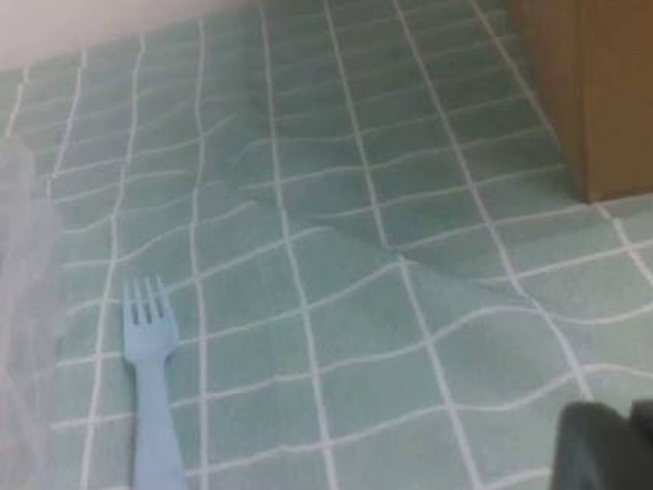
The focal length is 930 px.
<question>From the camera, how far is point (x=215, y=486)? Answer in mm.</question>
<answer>About 335 millimeters</answer>
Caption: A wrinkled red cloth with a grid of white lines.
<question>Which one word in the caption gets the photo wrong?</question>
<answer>red</answer>
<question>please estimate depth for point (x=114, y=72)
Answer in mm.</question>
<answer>About 689 millimeters</answer>
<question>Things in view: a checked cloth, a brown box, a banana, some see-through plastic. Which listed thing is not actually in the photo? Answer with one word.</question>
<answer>banana</answer>
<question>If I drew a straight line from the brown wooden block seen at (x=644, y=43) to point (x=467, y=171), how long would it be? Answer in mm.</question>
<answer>About 115 millimeters</answer>
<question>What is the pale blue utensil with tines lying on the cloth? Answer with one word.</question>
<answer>fork</answer>
